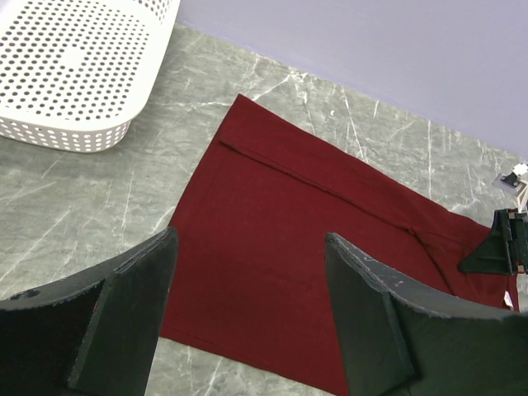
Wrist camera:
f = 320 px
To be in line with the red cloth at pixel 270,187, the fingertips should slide 1.4 centimeters right.
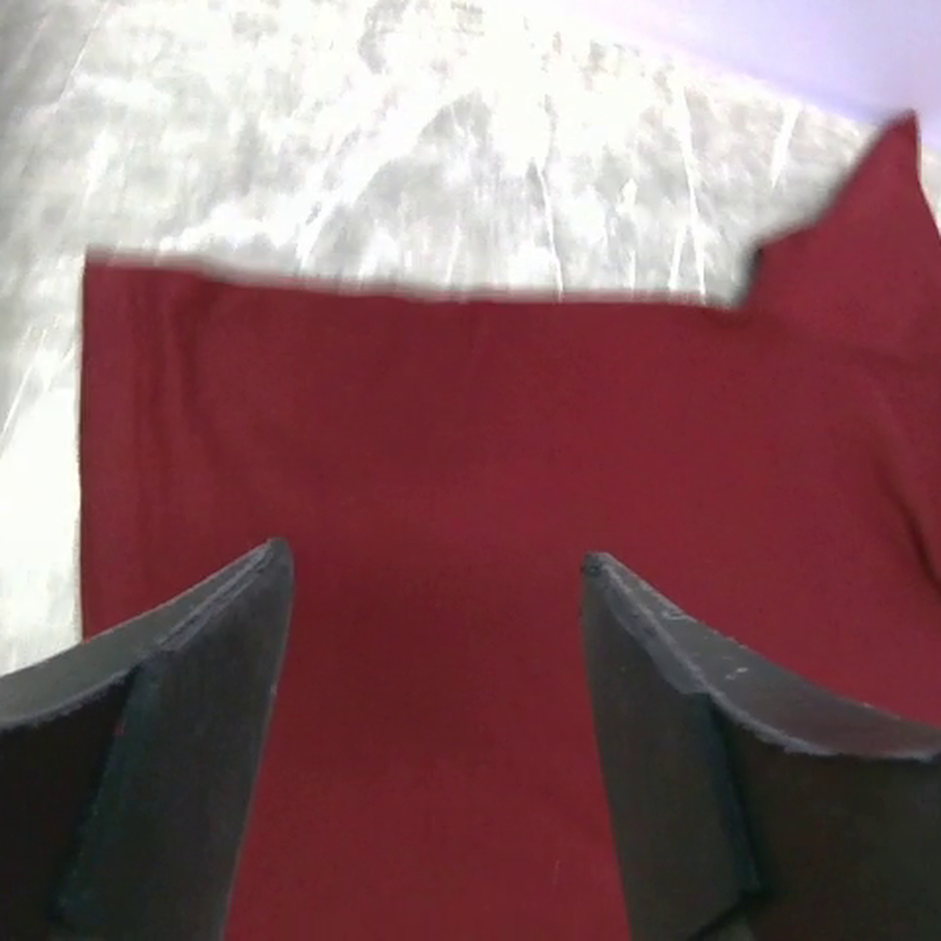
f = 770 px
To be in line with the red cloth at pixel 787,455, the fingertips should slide 19.8 centimeters right.
